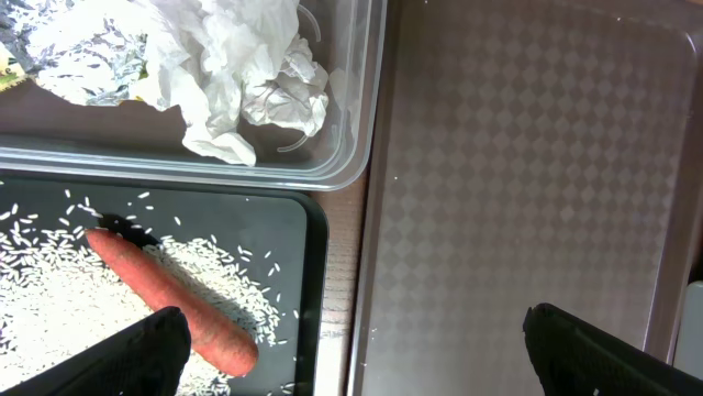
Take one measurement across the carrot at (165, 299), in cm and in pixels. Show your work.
Physical size ≈ 13.0 cm
Opposite edges: (86, 237), (252, 367)
Size in pixels = √((252 - 86)² + (367 - 237)²) = 211 px
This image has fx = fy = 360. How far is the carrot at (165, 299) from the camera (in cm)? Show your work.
Distance from the camera = focal length · physical size / size in pixels = 360 · 13.0 / 211 = 22.2 cm
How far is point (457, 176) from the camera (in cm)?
27.4
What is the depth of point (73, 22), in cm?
18.6
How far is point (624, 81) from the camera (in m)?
0.295
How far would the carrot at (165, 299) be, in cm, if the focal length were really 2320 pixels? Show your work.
Distance from the camera = focal length · physical size / size in pixels = 2320 · 13.0 / 211 = 142.9 cm
